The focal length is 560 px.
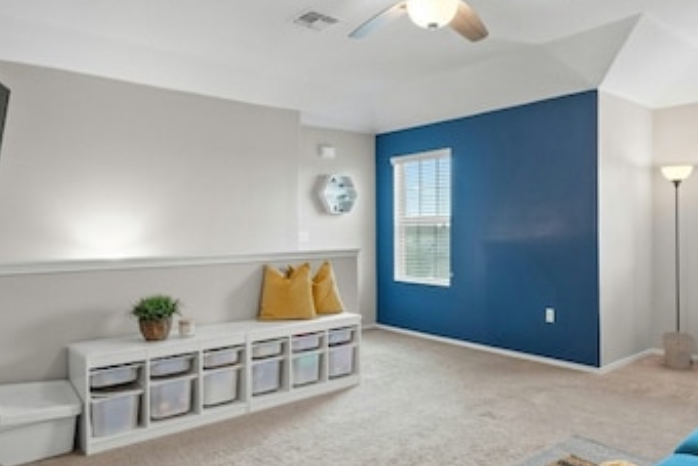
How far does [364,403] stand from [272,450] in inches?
37.7

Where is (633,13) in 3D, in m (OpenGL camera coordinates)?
(1.91, 1.47, -3.63)

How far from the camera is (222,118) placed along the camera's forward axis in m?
5.26

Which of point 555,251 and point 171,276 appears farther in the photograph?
point 555,251

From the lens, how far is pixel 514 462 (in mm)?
2915

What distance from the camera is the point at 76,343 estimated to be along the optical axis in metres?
3.53

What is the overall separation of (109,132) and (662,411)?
4.63 meters

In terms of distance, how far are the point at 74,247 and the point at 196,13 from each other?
2.08 meters

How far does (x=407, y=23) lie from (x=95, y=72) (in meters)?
2.50

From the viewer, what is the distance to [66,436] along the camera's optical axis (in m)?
3.17

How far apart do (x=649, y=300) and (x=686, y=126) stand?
66.5 inches

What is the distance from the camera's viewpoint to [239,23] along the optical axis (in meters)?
3.93

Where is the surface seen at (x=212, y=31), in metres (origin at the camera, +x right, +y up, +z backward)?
(-0.98, 1.46, -4.09)

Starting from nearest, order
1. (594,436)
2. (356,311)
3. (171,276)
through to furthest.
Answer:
(594,436) → (171,276) → (356,311)

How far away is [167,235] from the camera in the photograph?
4969mm

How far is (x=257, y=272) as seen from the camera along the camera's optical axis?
14.3 feet

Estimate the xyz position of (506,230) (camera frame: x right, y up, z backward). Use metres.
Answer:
(1.56, 0.02, -5.41)

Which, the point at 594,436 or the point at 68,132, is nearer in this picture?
the point at 594,436

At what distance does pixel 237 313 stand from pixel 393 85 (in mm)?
2856

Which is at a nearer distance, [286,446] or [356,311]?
[286,446]

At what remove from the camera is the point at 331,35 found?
421 cm

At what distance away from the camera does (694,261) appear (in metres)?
5.01

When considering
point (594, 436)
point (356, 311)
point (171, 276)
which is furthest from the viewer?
point (356, 311)
